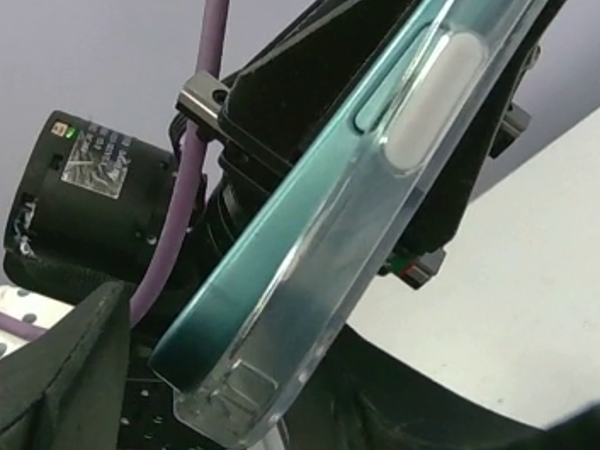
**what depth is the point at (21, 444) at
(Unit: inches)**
2.5

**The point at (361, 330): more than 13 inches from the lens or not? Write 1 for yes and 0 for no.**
1

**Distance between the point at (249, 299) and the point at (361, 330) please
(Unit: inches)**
22.2

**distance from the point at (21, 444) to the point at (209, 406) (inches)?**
1.3

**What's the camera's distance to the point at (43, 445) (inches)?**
2.8

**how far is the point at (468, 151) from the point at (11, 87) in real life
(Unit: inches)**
19.5

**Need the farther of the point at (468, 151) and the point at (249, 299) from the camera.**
point at (468, 151)

